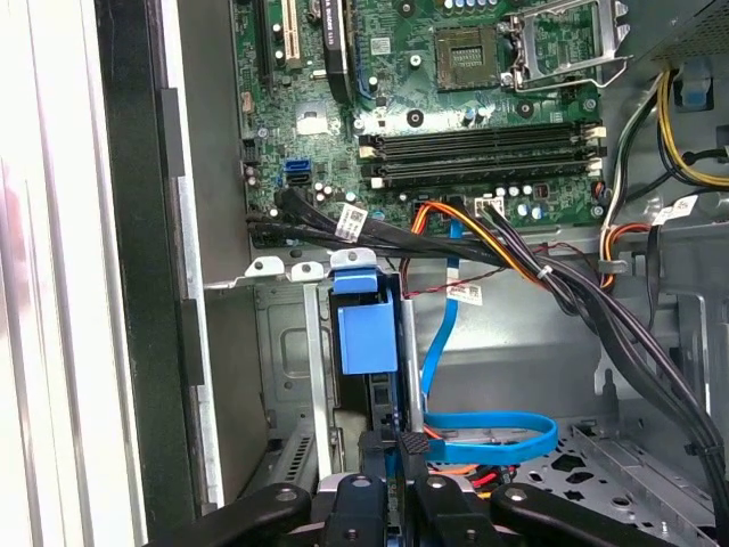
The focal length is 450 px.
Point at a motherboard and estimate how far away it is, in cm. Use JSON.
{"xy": [383, 107], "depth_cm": 30.9}
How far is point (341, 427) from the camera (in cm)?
18.0
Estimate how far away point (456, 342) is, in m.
0.331
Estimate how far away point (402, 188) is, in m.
0.307
